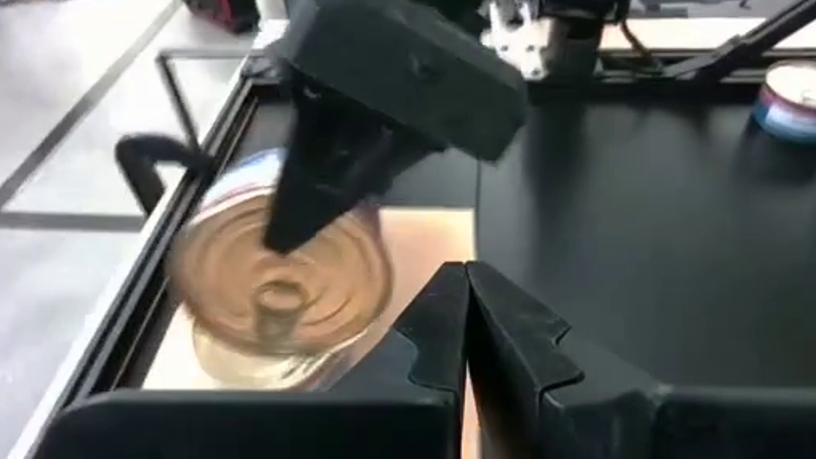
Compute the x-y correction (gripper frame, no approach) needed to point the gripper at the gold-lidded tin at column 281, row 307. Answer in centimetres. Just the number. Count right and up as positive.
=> [-6.6, -5.5]
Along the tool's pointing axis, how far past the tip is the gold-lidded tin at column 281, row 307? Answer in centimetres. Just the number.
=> 8.2
